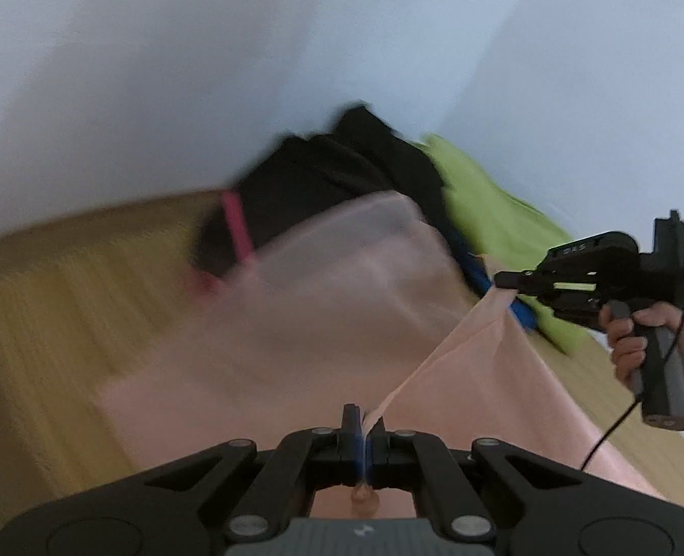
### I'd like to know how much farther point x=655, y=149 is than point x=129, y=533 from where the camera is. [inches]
about 18.2 inches

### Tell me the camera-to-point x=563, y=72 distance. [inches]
about 21.4 inches

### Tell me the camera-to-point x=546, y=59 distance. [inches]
about 21.5 inches

